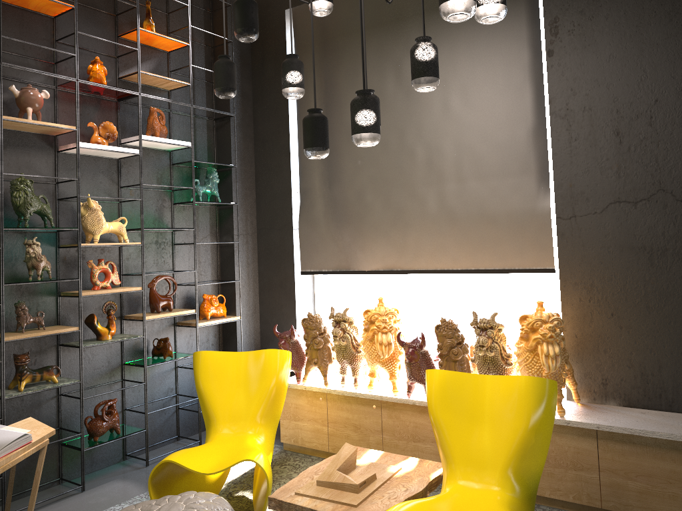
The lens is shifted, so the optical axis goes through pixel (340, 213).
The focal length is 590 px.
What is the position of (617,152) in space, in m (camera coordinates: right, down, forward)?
(1.66, -0.36, 3.53)

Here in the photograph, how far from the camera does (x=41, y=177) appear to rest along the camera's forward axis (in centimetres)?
376

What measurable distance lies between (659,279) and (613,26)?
60.3 inches

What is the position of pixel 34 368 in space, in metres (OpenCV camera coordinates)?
(-2.03, 1.03, 3.91)

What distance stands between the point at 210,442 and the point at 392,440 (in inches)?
47.1

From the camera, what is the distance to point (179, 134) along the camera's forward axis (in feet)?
16.5

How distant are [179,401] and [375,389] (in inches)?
70.0

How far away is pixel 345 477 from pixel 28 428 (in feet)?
5.91

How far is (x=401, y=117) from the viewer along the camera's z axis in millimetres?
4639

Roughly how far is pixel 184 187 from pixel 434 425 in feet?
9.08

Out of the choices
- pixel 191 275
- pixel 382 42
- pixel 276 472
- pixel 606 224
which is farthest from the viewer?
pixel 191 275

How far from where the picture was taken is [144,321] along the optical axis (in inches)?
170

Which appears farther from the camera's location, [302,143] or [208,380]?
[302,143]

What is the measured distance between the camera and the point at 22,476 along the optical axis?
3804 millimetres

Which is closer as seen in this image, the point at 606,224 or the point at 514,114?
the point at 606,224

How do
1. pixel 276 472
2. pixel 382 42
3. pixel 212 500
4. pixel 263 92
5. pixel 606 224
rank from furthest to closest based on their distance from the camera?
pixel 263 92 → pixel 382 42 → pixel 276 472 → pixel 606 224 → pixel 212 500

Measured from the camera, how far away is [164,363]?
4441mm

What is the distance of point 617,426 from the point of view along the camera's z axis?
3.10m

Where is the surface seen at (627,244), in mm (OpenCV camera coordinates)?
(1693, 188, 3487)

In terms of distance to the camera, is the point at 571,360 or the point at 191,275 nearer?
the point at 571,360

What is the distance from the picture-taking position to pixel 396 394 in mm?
3915

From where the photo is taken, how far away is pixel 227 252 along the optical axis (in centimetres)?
528

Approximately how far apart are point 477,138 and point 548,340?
161 centimetres
